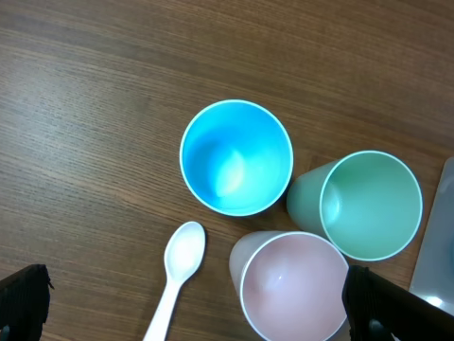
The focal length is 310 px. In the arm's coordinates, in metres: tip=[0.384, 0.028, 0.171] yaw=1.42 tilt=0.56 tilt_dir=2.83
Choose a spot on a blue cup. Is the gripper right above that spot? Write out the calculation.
Blue cup: at (236, 156)
Going straight down, the gripper lands at: (176, 229)
Offset right in the picture ≈ 0.055 m
Offset up in the picture ≈ 0.065 m
Picture right, in the arm's axes = (cos(yaw), sin(yaw)) = (cos(1.42), sin(1.42)) = (0.150, 0.989)
Picture up, in the arm's axes = (-sin(yaw), cos(yaw)) = (-0.989, 0.150)
Move = offset right * picture right + offset up * picture up = 0.055 * (0.150, 0.989) + 0.065 * (-0.989, 0.150) = (-0.056, 0.064) m
New position = tip + move = (0.384, 0.028) + (-0.056, 0.064) = (0.328, 0.092) m
Length of the move = sqrt((-0.056)^2 + 0.064^2) = 0.085 m
Lined up (within 0.02 m)? 0.085 >= 0.02, so no
